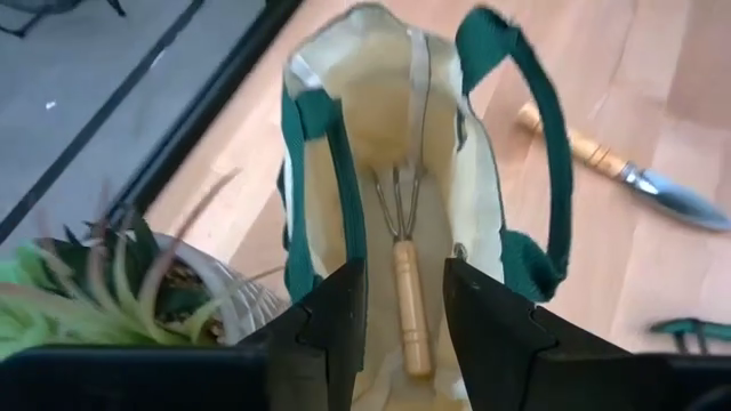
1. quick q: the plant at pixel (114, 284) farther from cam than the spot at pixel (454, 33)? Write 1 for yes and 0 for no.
0
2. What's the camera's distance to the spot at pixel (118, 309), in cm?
13.0 centimetres
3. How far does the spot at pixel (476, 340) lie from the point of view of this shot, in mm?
81 millimetres
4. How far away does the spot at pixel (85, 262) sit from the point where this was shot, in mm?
143 millimetres
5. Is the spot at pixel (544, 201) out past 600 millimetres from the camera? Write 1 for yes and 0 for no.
0
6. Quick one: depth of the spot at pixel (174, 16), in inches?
69.2 inches
